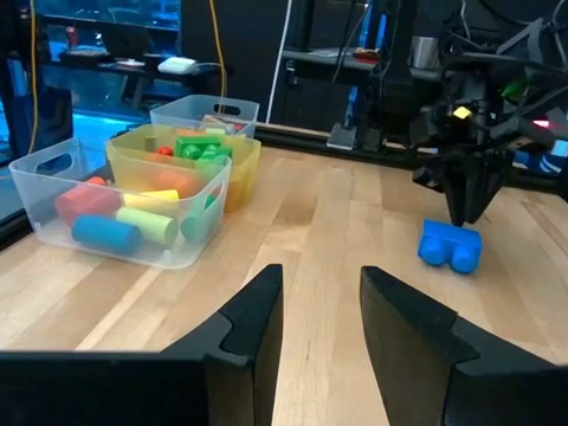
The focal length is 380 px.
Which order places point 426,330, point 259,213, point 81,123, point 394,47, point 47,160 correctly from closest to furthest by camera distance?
point 426,330
point 47,160
point 259,213
point 394,47
point 81,123

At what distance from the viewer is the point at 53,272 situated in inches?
13.96

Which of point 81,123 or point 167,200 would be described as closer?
point 167,200

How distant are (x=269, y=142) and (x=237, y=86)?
2051 millimetres

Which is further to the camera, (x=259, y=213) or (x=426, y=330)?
(x=259, y=213)

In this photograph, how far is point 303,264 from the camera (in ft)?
1.348

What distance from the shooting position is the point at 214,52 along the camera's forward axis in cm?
265.2

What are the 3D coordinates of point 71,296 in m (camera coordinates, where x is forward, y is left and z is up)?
(0.328, 0.186, -0.073)

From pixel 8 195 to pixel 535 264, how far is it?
2.597 metres

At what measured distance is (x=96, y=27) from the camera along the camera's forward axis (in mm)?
2266

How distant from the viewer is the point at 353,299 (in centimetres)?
36.6

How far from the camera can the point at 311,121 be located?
1.205 meters

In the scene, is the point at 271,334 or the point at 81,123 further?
the point at 81,123

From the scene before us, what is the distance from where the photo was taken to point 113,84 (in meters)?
3.039

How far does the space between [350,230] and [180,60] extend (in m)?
1.865

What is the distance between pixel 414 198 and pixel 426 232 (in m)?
0.182

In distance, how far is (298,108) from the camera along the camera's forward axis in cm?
119.5

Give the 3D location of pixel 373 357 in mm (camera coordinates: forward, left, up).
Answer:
(92, -22, -35)

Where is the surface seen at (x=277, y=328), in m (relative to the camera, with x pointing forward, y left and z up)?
(0.087, 0.002, -0.026)

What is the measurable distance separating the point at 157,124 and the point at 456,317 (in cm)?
59.1

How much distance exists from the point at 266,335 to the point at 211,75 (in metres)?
2.245

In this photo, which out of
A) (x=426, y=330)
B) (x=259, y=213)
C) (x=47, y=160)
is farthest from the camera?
(x=259, y=213)

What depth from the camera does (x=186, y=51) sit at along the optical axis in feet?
8.887
